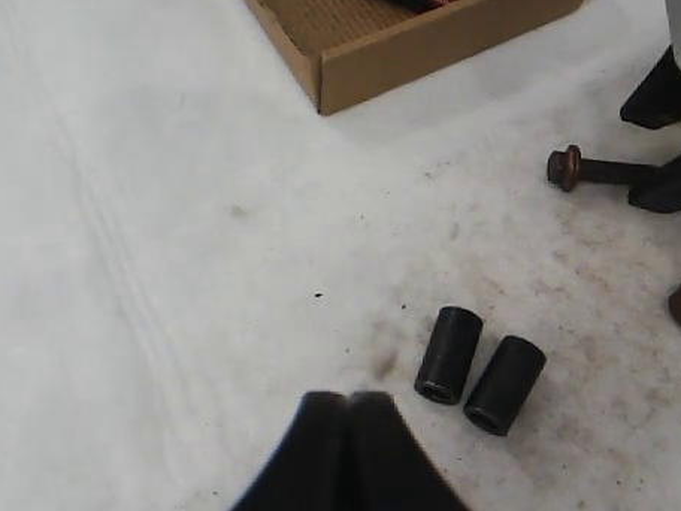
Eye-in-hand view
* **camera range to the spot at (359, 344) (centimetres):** 29
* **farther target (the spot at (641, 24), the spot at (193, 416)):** spot at (641, 24)
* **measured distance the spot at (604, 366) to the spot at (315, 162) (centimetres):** 15
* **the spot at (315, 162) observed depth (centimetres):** 34
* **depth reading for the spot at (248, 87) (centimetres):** 36
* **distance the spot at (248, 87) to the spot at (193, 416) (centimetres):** 16
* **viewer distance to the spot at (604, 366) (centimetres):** 29
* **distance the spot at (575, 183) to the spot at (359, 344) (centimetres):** 12
